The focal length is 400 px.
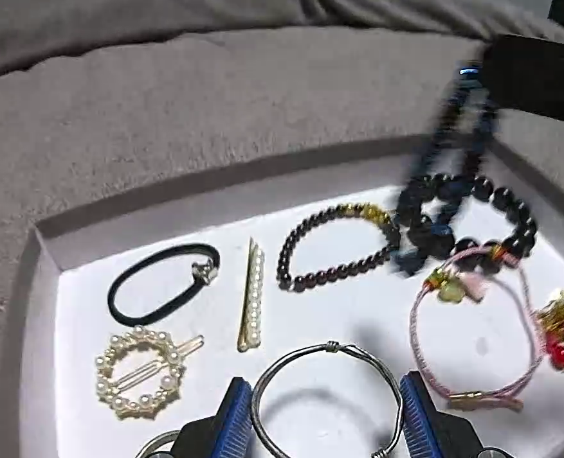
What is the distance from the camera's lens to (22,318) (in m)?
0.146

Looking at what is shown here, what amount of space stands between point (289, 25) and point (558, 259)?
22.06 inches

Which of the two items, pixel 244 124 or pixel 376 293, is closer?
pixel 376 293

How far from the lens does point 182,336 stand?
16.9 cm

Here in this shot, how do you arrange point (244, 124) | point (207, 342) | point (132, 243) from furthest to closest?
point (244, 124) > point (132, 243) > point (207, 342)

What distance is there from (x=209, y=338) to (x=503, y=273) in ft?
0.516

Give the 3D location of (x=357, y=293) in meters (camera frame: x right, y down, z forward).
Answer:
(0.036, 0.030, 0.185)

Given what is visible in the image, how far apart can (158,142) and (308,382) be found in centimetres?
23.1

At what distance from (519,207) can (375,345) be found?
0.141 meters

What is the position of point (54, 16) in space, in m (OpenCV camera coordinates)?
(-0.390, -0.373, 0.522)

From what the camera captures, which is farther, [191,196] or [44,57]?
[44,57]

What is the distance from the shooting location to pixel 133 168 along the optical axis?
275 mm

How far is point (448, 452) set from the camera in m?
0.072

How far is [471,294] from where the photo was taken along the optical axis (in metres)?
0.179

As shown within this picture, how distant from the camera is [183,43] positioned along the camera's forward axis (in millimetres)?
536

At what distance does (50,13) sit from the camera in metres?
0.523

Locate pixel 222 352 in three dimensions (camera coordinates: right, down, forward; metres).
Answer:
(-0.026, 0.052, 0.163)

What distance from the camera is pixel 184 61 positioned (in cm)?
46.7

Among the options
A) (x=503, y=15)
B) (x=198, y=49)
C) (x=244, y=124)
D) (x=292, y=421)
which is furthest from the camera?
(x=503, y=15)

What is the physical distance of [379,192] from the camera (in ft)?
0.802

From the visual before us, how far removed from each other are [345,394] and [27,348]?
13.8 cm

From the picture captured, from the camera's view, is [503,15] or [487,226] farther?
[503,15]

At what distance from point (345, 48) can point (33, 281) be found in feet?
1.596
